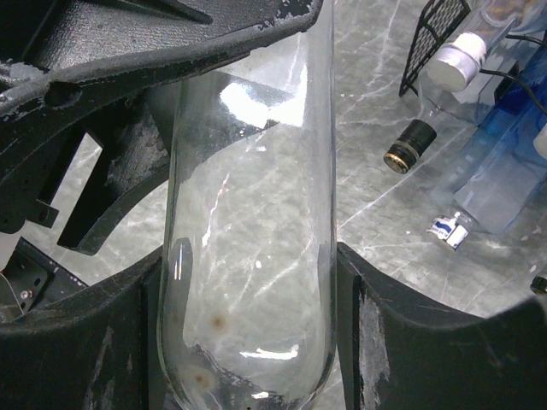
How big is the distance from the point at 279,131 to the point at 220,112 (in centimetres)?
1.9

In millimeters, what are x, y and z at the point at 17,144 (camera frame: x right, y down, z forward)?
(-68, -16, 97)

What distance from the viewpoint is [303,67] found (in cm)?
11.7

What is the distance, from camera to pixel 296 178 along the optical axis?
111mm

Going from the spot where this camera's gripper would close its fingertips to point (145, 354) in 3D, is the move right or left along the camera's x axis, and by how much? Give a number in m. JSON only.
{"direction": "left", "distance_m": 0.027}

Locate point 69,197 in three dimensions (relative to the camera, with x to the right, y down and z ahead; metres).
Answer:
(-0.271, -0.010, 0.489)

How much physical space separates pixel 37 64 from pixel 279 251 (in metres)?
0.087

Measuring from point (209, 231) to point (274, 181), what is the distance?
0.078 feet

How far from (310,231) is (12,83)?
0.092 metres

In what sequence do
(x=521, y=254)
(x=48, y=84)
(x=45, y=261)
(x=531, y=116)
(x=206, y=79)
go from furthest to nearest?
(x=45, y=261)
(x=521, y=254)
(x=531, y=116)
(x=206, y=79)
(x=48, y=84)

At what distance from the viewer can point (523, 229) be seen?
390mm

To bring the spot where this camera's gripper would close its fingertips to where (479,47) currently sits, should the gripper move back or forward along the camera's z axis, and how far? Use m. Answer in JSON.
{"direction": "forward", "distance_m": 0.113}

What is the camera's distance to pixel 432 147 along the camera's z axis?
1.381 ft

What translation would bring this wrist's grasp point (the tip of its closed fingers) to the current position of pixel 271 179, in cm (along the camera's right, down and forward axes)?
(0.5, -2.5, -4.0)

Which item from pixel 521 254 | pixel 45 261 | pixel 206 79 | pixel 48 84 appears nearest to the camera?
pixel 48 84

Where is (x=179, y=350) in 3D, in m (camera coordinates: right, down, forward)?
(-0.026, 0.040, 0.102)

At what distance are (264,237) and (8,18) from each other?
97 millimetres

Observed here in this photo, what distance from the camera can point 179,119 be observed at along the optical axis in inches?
4.73

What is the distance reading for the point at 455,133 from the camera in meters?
0.419

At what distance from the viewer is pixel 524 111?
33.9 centimetres

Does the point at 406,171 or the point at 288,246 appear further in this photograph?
the point at 406,171

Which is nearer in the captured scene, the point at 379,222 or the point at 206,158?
the point at 206,158

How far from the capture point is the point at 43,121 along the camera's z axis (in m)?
0.098

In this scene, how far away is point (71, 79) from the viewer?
0.097m

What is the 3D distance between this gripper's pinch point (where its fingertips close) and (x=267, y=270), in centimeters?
4.5

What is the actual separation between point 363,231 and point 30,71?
36.5 centimetres

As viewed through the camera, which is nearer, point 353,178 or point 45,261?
point 353,178
